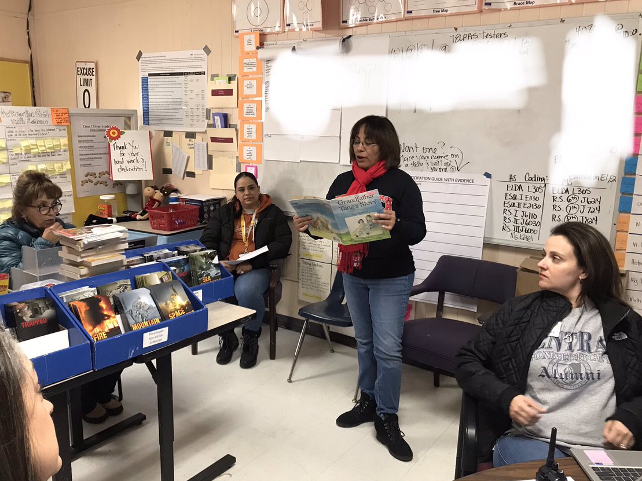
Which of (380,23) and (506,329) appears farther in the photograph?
(380,23)

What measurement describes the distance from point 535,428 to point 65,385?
1455 millimetres

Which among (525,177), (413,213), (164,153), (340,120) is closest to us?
(413,213)

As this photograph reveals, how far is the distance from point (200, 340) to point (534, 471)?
1310mm

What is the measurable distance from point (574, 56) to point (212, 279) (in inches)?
84.0

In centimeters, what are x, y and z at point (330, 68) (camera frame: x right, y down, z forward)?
(7, -115, 350)

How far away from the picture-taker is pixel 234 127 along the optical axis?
13.2ft

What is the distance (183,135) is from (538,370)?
3503 mm

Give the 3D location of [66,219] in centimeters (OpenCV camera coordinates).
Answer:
(-203, -17, 414)

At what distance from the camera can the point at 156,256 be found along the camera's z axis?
2.26 meters

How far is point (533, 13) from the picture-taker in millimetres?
2763

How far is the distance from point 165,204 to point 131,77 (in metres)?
1.21

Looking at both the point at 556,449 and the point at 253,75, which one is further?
the point at 253,75

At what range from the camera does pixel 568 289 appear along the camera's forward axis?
165 centimetres

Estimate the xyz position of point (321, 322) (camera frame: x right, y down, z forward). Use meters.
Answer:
(0.00, 0.48, 3.05)

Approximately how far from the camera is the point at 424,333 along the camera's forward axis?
2.73 metres

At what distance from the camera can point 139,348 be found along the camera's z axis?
72.6 inches

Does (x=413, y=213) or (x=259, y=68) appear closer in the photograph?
(x=413, y=213)

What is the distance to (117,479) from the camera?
227 centimetres

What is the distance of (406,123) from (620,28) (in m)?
1.19

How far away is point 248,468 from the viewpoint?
7.73 ft

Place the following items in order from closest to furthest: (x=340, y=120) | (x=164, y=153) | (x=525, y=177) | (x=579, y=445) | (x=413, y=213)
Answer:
(x=579, y=445) < (x=413, y=213) < (x=525, y=177) < (x=340, y=120) < (x=164, y=153)

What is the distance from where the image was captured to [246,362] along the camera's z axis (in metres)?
3.39
